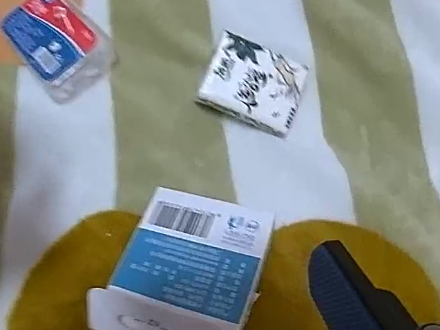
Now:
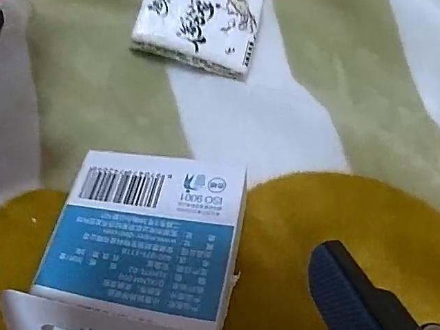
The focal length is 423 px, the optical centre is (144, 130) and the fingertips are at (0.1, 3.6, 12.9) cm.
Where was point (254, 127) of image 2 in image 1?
[287, 179]
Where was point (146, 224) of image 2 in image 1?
[198, 249]
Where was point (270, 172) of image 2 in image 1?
[293, 217]
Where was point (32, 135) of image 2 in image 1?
[110, 165]
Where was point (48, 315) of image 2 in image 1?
[119, 307]
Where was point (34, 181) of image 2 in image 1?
[110, 203]
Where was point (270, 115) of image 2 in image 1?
[301, 171]
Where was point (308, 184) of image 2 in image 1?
[321, 229]
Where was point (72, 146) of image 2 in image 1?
[142, 177]
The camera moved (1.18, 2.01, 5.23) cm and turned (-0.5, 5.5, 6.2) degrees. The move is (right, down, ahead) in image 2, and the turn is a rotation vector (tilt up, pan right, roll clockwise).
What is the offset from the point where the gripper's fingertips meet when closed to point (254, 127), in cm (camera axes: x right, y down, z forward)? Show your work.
In image 1: (287, 179)
Lens distortion: small
Without the rotation = (287, 179) rotated by (0.5, -5.5, -6.2) degrees = (247, 161)
Disparity in y = 161 - 127 = 34 px
Pixels from centre = 161 - 130 = 31 px
Depth = (focal length * move down - pixels from centre * move ahead) / disparity = (423 * 2.01 - 31 * 5.23) / 34 = (850.23 - 162.13) / 34 = 688.1 / 34 = 20.2 cm
Right of the camera ~ 5.4 cm
Down from the camera ~ -0.1 cm
Offset = (right, down, depth) - fingertips = (5.4, -0.1, 20.2) - (0.1, 3.6, 12.9) = (5.3, -3.7, 7.3) cm
Between the fingers? no
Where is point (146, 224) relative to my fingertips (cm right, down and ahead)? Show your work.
In image 1: (198, 249)
Lens distortion: too large to triangulate
Depth ~ 14.2 cm
Right of the camera = (x - centre x) * depth / focal length = (146 - 144) * 14.2 / 423 = 0.1 cm
Down from the camera = (y - centre y) * depth / focal length = (224 - 130) * 14.2 / 423 = 3.2 cm
Offset = (right, down, depth) - fingertips = (0.1, 3.2, 14.2) - (0.1, 3.6, 12.9) = (0.0, -0.4, 1.3) cm
Between the fingers? maybe
